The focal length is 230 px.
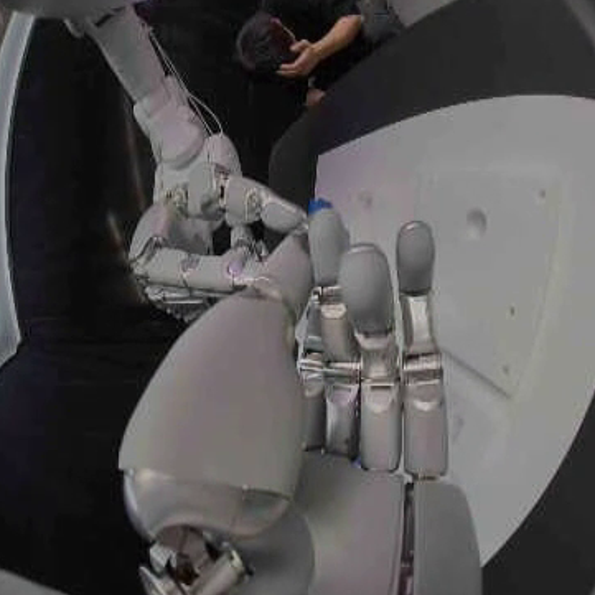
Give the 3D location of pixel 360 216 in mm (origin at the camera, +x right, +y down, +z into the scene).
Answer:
(74, -77, 252)

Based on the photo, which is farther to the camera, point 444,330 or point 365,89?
point 365,89

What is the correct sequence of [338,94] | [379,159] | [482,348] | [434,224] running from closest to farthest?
[482,348], [434,224], [379,159], [338,94]

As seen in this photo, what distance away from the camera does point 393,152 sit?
0.664 feet

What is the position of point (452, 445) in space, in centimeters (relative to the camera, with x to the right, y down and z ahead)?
(12.0, 8.7, 13.1)

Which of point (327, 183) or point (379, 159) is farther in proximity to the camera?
point (327, 183)

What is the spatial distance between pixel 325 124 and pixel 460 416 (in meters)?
0.38

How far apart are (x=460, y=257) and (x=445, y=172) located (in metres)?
0.06

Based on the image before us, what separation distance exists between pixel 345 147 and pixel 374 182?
8.6 cm

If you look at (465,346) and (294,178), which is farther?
(294,178)

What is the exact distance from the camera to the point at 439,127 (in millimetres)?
150

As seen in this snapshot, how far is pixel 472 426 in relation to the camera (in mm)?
119

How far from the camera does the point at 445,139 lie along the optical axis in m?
0.15

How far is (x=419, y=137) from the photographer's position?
171mm

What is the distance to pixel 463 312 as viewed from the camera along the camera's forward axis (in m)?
0.13

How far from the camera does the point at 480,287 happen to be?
0.403 ft

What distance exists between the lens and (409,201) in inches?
7.26

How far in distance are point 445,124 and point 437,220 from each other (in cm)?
6.9

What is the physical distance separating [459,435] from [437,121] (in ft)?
0.67

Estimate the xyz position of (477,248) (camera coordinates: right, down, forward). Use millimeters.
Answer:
(125, -30, 125)

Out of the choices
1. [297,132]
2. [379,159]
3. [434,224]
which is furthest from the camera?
[297,132]

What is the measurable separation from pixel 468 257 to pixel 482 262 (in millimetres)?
11

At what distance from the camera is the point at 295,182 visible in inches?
18.04
